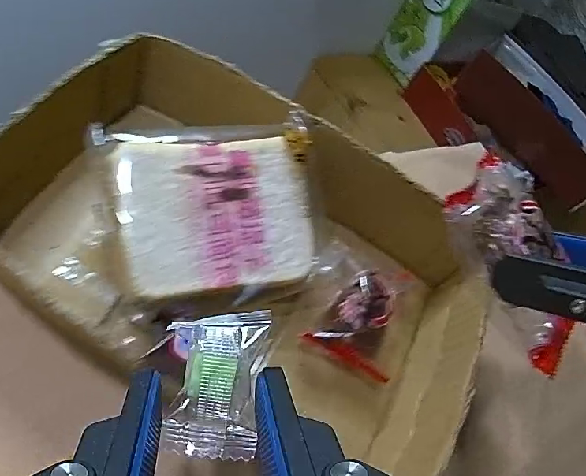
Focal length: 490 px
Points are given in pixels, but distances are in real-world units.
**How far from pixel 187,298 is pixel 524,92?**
27.8 inches.

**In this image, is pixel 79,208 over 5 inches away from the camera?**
Yes.

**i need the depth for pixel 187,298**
9.0 inches.

